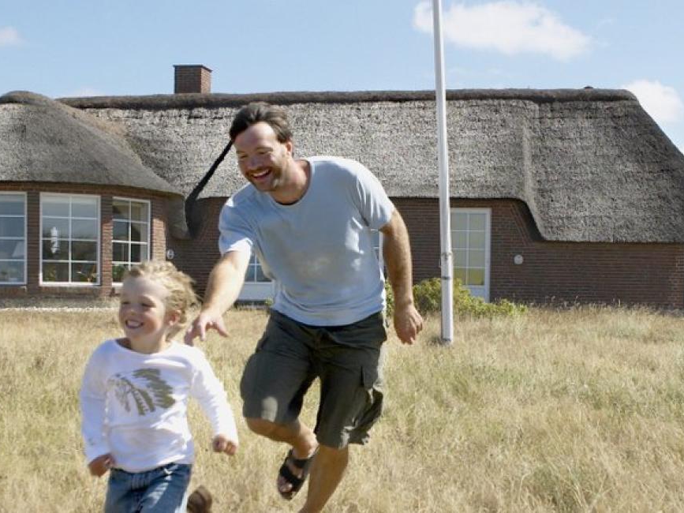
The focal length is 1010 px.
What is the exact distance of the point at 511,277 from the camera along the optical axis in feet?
63.4

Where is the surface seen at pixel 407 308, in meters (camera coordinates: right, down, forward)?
(0.27, 0.22, 4.17)

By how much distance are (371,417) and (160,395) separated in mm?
1285

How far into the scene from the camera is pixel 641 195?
773 inches

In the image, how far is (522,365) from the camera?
885cm

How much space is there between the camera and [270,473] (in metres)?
5.12

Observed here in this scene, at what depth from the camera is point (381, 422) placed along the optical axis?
6.45 m

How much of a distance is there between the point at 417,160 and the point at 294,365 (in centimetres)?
1629

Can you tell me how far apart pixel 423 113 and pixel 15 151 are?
8.40 meters

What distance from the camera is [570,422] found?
6141mm

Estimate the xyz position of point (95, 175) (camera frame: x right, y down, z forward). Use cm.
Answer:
(-421, -138, 1758)

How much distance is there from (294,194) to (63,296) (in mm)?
14500

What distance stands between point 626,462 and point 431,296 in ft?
33.8

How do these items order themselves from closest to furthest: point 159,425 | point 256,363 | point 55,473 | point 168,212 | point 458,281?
1. point 159,425
2. point 256,363
3. point 55,473
4. point 458,281
5. point 168,212

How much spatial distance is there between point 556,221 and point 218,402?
1657cm

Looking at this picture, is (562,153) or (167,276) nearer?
(167,276)

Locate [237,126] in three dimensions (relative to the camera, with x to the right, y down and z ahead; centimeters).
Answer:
(-41, -51, 398)

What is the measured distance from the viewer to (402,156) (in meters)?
20.5

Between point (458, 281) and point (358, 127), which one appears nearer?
point (458, 281)

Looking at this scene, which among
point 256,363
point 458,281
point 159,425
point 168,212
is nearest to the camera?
point 159,425

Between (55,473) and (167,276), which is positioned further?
(55,473)

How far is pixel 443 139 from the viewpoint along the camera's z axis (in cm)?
1151

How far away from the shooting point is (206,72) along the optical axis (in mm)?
25327
